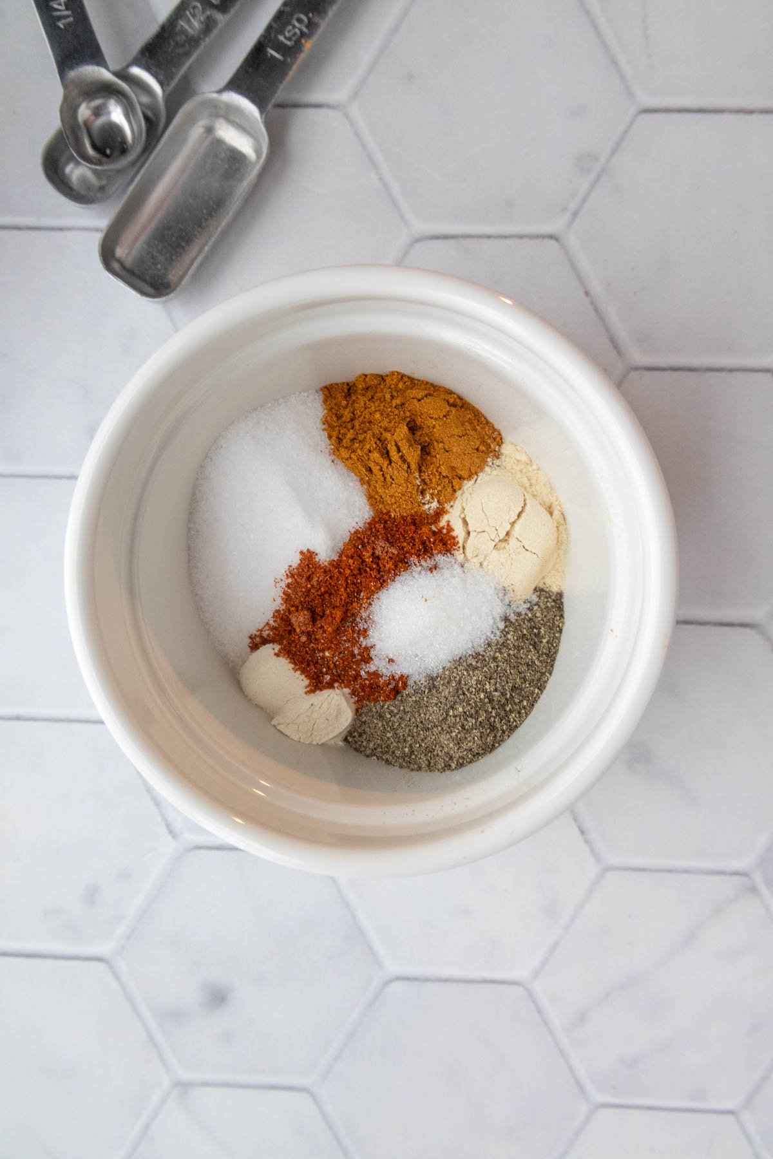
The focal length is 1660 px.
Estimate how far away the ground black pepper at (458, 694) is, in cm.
35.8
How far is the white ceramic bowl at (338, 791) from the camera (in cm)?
34.1
